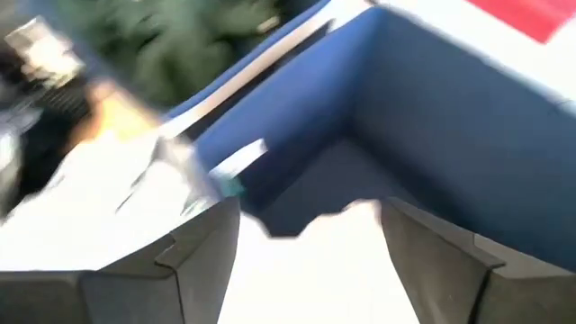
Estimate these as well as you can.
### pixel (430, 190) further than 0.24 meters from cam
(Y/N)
Y

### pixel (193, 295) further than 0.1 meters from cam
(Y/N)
N

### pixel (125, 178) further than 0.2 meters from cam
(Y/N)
Y

